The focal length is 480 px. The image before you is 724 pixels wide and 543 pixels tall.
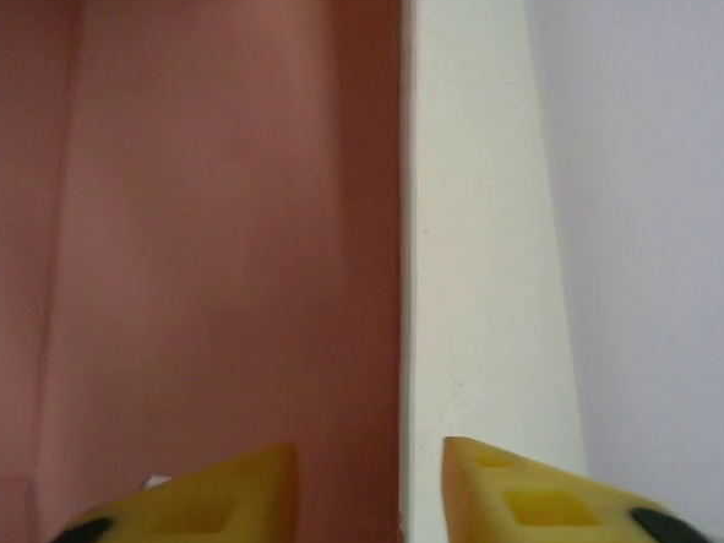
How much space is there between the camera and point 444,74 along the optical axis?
0.315m

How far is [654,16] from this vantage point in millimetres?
413

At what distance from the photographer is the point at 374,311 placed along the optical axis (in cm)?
25.3

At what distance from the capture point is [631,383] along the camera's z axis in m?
0.543

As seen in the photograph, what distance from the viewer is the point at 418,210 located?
0.936ft

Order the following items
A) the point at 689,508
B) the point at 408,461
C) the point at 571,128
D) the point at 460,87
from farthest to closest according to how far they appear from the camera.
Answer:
the point at 689,508 > the point at 571,128 > the point at 460,87 > the point at 408,461

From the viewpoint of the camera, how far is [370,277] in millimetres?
252

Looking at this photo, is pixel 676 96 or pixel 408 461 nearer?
pixel 408 461

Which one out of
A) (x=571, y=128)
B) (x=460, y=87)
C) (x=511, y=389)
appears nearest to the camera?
(x=460, y=87)

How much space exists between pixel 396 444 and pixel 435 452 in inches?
1.74

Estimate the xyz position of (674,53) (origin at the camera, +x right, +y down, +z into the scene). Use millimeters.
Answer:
(272, -190, 414)

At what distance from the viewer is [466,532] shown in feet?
0.253

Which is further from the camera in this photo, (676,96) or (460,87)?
(676,96)

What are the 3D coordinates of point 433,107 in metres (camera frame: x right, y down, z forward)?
(0.045, -0.103, 0.302)

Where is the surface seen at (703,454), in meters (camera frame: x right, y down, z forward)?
(0.379, 0.202, 0.524)

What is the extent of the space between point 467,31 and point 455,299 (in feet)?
0.634

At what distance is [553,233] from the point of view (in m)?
0.498

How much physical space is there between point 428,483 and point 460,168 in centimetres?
20.6

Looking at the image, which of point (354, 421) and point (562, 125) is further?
point (562, 125)

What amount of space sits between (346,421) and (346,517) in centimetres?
4.7

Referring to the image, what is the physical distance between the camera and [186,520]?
0.237ft

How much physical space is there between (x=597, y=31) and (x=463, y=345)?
328 millimetres

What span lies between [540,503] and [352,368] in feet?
0.557
